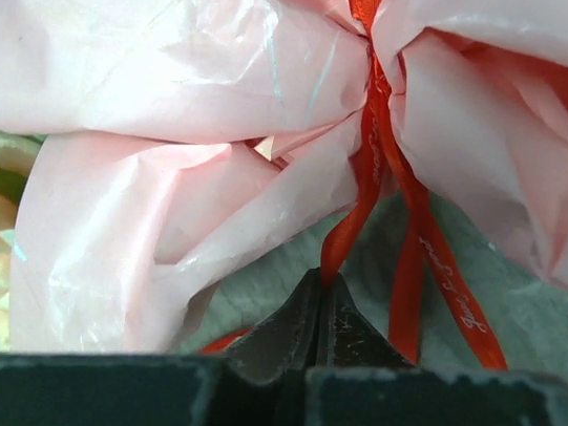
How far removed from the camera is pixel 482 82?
0.092 m

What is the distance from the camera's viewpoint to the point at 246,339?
0.295 ft

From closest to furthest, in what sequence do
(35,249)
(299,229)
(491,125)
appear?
1. (491,125)
2. (299,229)
3. (35,249)

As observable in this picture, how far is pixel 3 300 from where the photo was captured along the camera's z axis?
7.46 inches

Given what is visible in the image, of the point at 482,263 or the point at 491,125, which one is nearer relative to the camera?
the point at 491,125

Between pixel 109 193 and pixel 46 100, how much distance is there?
2.7 cm

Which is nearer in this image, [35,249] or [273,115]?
[273,115]

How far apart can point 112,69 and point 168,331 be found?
70 millimetres

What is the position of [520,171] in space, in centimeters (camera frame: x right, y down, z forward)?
(4.8, -0.9, 8.7)

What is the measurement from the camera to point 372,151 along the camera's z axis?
0.404 feet

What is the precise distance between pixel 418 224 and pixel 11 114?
0.381ft

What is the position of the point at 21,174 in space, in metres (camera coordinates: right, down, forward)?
(-0.091, -0.013, 0.173)

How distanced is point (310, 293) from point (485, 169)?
53mm

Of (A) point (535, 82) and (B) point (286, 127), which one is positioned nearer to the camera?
(A) point (535, 82)

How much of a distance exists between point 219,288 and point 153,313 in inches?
2.89

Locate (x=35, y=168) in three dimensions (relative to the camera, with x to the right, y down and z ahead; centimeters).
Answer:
(-7.3, -1.3, 14.5)

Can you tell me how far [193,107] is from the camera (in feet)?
0.389

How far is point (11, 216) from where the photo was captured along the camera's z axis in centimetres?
17.4

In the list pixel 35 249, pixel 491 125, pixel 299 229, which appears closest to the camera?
pixel 491 125

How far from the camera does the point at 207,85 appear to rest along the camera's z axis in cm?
11.6

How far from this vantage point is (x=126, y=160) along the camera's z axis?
0.428ft

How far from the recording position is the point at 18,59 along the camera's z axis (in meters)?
0.126

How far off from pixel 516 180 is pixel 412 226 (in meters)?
0.053
